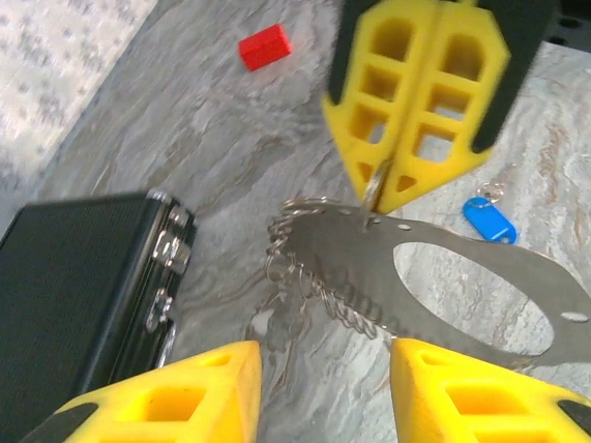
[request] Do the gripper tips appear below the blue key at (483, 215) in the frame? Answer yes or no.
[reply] Yes
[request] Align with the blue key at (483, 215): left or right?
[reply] Right
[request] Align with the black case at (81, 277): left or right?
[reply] Left
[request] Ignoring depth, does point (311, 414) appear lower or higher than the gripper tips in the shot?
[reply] Lower
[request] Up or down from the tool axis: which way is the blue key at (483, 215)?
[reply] Down
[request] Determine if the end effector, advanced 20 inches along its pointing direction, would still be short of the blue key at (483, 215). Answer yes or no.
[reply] No
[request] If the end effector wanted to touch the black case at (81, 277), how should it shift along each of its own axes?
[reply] 8.0 inches to the left, 5.0 inches down, 8.4 inches forward
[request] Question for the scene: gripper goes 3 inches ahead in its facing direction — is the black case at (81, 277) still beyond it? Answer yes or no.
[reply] Yes
